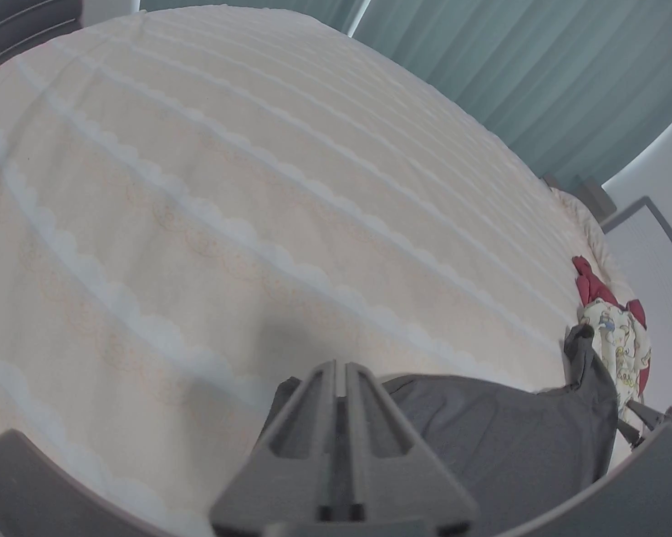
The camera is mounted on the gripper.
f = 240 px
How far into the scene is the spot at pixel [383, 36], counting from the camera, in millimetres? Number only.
811
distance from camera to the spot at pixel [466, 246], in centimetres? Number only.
25.3
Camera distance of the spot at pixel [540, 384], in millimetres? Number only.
205
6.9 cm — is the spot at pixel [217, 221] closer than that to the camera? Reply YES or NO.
NO.
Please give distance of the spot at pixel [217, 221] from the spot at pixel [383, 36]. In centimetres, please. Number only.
131.2
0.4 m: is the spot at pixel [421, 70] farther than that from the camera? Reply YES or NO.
YES.
